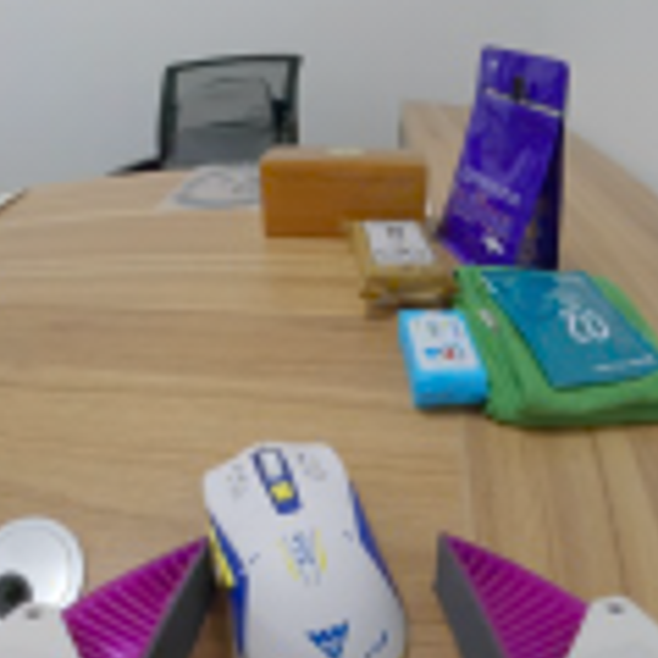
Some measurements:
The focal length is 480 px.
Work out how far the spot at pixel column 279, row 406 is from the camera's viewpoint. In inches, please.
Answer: Seen from the camera, the spot at pixel column 279, row 406 lies at a depth of 10.6 inches.
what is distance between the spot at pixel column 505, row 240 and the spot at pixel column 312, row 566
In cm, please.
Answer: The straight-line distance between the spot at pixel column 505, row 240 and the spot at pixel column 312, row 566 is 29.6 centimetres.
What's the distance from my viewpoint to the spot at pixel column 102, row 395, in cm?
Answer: The z-distance from the camera to the spot at pixel column 102, row 395 is 27.4 centimetres.
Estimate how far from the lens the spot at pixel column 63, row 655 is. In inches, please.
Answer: The spot at pixel column 63, row 655 has a depth from the camera of 2.8 inches.
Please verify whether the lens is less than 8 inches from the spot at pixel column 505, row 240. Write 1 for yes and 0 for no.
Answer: 0
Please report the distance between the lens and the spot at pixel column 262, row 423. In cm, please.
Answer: The camera sees the spot at pixel column 262, row 423 at a depth of 25.8 centimetres.
